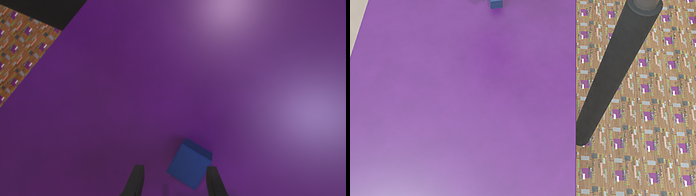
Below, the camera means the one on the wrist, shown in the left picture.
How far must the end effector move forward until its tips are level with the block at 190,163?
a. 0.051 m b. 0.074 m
a. 0.051 m
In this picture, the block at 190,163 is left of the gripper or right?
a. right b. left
a. right
